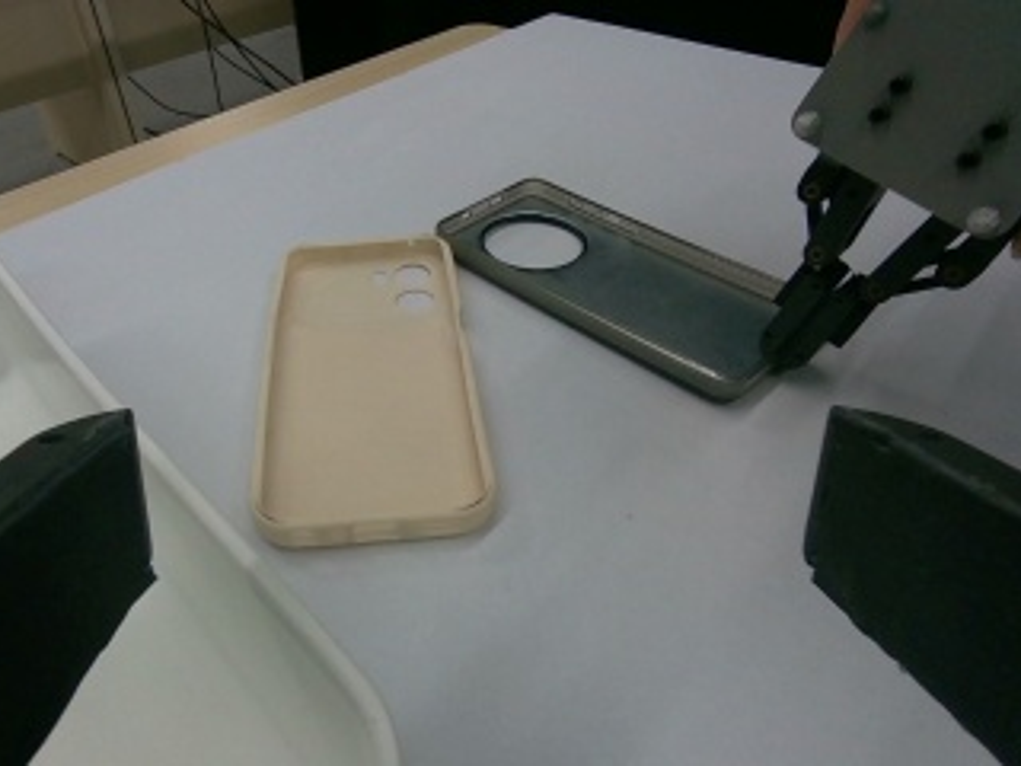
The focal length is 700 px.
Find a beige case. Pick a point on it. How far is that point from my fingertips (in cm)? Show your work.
Where the fingertips would meet: at (479, 429), depth ≈ 11.4 cm
Beige case: at (371, 470), depth ≈ 24.4 cm
Ahead = object depth - fingertip depth = 24.4 - 11.4 = 13.0 cm
Right of the fingertips ≈ -2.7 cm
Down from the fingertips ≈ 2.3 cm
Total distance = √(ahead² + right² + down²) = √(13.0² + (-2.7)² + 2.3²) = 13.5 cm
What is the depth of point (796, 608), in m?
0.202
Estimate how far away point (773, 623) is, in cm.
19.8
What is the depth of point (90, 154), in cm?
183.2
